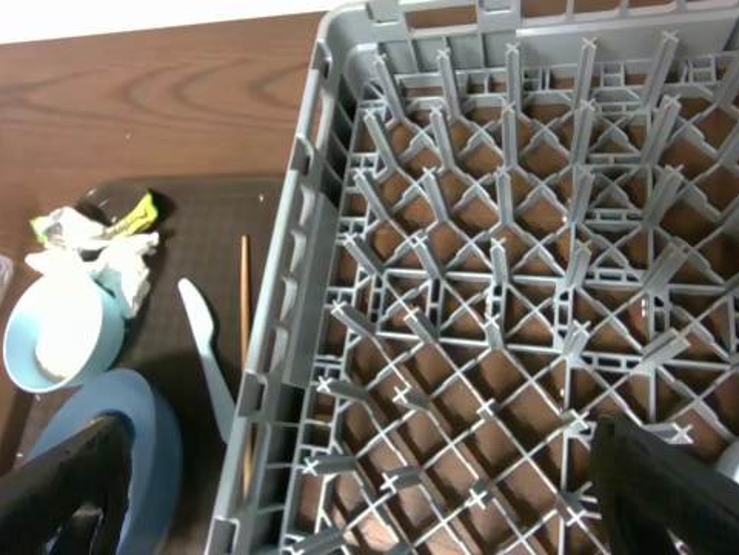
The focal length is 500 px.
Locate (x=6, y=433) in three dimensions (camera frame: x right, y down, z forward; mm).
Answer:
(-376, 162, 510)

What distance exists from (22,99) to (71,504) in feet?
2.643

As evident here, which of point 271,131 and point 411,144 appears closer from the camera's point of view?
point 411,144

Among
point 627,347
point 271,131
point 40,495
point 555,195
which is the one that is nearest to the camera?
point 40,495

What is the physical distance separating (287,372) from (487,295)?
0.558 feet

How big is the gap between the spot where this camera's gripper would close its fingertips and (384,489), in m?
0.320

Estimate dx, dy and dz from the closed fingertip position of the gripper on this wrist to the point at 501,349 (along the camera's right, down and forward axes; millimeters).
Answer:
(103, 21, 291)

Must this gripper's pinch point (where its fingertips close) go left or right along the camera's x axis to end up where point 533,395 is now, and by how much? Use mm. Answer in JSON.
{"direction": "right", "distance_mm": 124}

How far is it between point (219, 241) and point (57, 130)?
0.328 meters

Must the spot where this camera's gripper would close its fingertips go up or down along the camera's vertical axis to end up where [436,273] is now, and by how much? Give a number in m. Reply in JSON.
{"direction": "up", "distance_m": 0.037}

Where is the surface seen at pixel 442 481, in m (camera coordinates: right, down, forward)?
(0.055, 0.154, 0.379)

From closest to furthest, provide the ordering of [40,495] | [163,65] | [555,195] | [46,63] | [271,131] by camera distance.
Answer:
[40,495], [555,195], [271,131], [163,65], [46,63]

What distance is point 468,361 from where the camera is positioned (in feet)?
1.303

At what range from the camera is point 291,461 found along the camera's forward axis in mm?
406

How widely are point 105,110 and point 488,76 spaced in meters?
0.477

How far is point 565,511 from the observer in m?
0.341

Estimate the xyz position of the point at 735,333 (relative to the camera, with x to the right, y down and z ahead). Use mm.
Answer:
(257, 39, 351)

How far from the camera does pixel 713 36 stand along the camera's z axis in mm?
389

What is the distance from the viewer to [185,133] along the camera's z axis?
22.51 inches

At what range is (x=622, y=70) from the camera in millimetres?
425

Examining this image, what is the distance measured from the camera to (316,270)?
0.424m

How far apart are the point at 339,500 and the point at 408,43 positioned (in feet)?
1.305

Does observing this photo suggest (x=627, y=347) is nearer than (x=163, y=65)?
Yes

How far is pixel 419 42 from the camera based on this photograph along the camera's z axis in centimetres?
45.2

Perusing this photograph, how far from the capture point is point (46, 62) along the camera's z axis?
27.33 inches

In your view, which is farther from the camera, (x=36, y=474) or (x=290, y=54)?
(x=290, y=54)

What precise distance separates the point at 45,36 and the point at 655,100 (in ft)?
2.606
